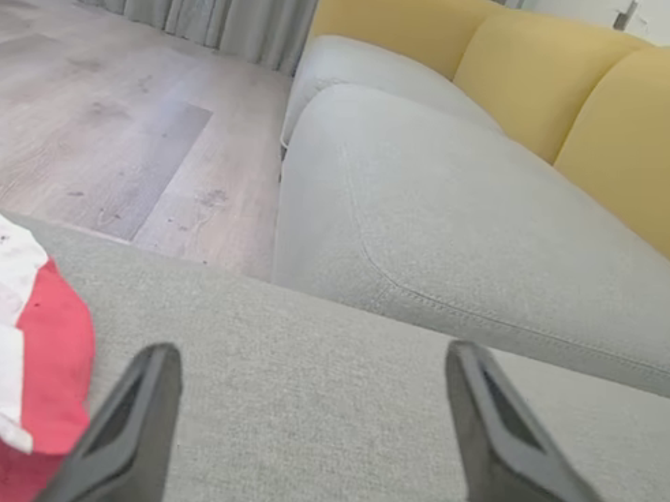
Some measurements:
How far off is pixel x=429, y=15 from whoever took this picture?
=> 2.697 metres.
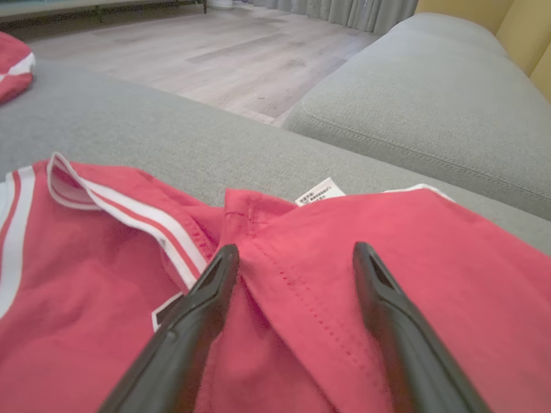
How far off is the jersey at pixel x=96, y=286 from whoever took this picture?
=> 0.140 metres.
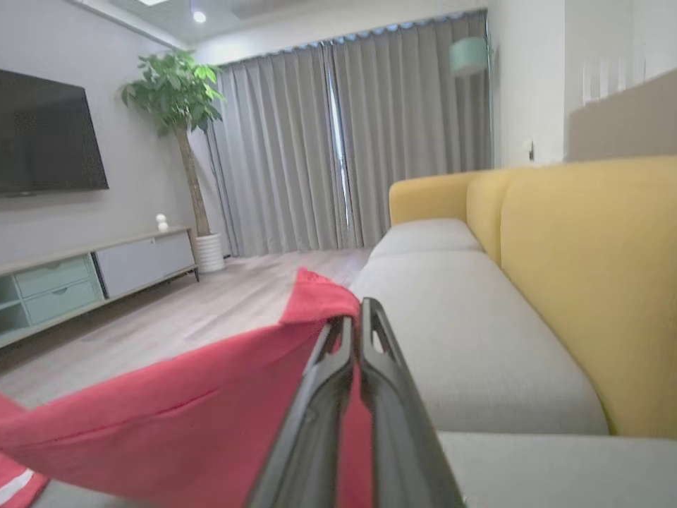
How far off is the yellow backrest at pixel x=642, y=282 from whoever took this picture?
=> 0.466 metres.
